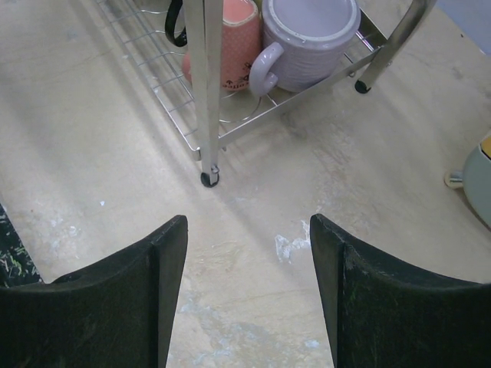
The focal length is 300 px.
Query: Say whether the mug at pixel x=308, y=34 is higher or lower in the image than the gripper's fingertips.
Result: higher
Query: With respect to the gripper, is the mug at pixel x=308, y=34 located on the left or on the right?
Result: right
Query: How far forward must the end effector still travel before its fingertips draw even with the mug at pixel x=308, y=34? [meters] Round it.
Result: 0.22
